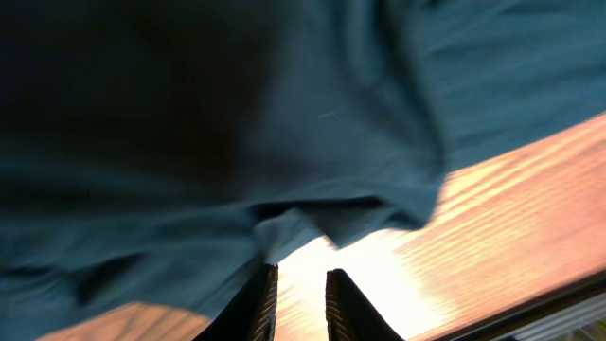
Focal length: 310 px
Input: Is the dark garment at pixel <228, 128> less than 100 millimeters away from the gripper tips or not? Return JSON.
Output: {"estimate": true}
